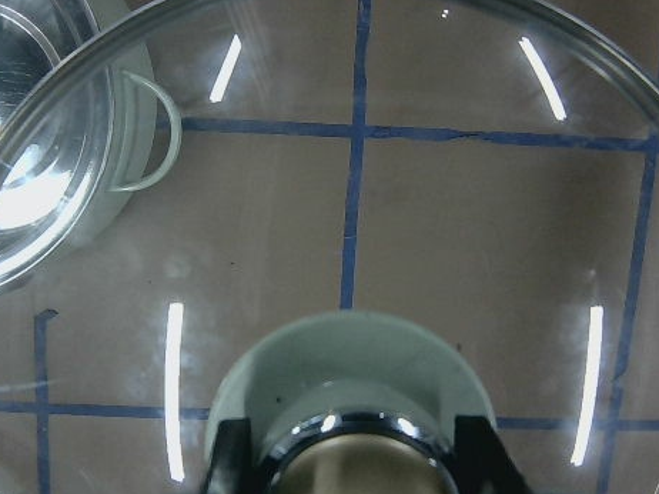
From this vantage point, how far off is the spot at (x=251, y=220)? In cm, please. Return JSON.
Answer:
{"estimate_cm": 52.1}
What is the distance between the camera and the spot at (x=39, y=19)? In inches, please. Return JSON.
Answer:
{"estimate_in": 17.3}
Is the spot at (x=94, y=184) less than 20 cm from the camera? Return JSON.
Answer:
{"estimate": false}
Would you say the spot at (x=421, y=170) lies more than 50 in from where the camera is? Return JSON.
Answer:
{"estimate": false}
